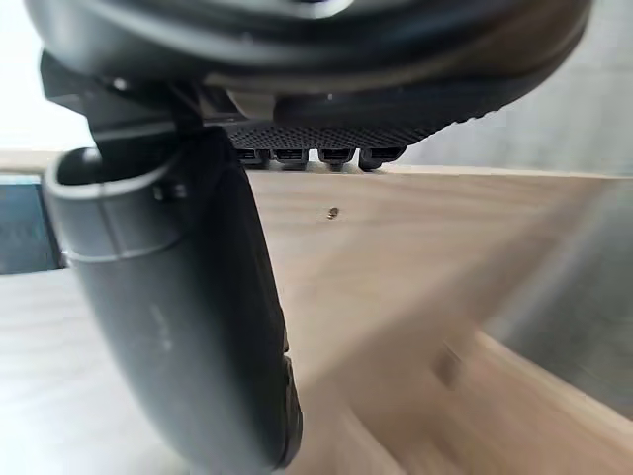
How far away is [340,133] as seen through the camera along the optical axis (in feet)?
0.247

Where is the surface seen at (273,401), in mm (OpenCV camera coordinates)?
(-11, 38, 70)

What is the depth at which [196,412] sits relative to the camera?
0.060m

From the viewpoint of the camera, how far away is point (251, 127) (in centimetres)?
7.0

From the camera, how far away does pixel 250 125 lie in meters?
0.068

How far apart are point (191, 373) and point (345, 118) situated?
0.200ft

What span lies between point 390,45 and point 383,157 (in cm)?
7.3

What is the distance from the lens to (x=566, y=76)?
1.884 feet

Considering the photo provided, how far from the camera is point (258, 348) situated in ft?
0.208

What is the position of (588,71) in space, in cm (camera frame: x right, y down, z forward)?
(49.8, -31.3, 54.3)

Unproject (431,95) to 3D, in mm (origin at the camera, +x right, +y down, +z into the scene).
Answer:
(20, -26, 54)

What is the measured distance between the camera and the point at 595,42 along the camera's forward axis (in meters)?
0.530

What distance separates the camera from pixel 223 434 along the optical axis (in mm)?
65

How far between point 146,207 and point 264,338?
3.6 cm

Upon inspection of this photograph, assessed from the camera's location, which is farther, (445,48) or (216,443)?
(216,443)

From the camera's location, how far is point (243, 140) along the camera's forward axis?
7.9 centimetres

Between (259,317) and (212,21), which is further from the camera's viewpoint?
(259,317)

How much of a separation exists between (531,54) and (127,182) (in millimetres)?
66

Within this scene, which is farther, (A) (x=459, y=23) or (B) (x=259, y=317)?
(B) (x=259, y=317)

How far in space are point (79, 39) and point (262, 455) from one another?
8.7 centimetres
